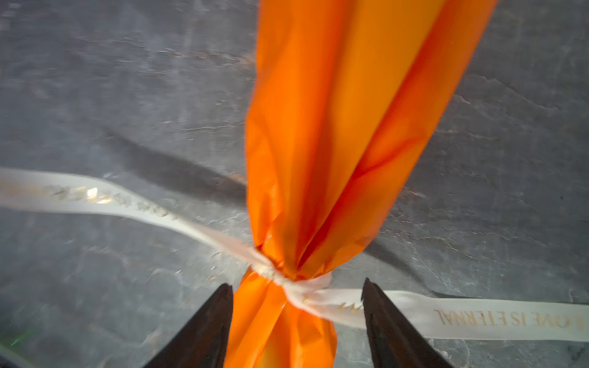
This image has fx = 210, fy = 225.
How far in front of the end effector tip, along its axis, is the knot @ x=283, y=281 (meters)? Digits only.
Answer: 0.025
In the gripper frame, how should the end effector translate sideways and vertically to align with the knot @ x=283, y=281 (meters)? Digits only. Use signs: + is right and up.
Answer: -0.007, -0.023
